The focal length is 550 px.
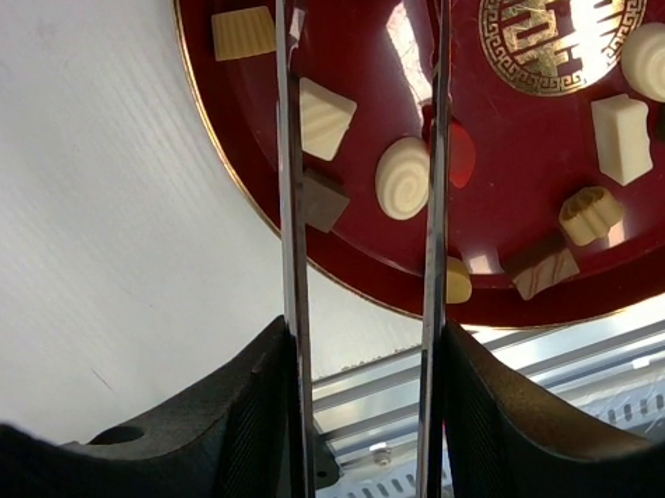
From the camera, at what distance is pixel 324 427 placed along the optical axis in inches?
13.76

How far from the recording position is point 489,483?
7.7 centimetres

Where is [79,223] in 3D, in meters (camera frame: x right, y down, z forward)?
(-0.120, -0.012, 0.271)

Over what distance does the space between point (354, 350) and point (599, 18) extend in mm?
207

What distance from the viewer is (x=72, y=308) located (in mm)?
297

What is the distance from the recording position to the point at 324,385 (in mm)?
332

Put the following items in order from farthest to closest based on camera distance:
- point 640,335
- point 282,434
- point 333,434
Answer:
point 333,434
point 640,335
point 282,434

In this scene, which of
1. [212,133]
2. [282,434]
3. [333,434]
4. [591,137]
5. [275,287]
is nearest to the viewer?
[282,434]

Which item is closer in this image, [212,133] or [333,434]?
[212,133]

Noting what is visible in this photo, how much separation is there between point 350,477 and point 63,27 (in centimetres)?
30.7

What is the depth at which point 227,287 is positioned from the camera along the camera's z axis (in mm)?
293

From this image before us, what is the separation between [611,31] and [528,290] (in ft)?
0.409

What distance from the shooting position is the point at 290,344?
13.0cm

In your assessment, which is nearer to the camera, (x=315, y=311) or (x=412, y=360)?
(x=315, y=311)

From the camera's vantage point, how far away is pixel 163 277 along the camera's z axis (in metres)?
0.288

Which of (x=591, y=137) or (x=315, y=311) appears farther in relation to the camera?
(x=315, y=311)

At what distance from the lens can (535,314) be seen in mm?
279

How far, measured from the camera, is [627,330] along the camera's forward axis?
314 mm

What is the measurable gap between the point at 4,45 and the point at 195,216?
10.0 centimetres

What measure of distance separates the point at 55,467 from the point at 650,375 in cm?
37.4

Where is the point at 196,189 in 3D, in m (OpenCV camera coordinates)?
(-0.063, -0.028, 0.263)

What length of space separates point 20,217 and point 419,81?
0.639 ft

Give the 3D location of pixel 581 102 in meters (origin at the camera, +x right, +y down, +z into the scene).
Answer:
(0.112, -0.066, 0.240)
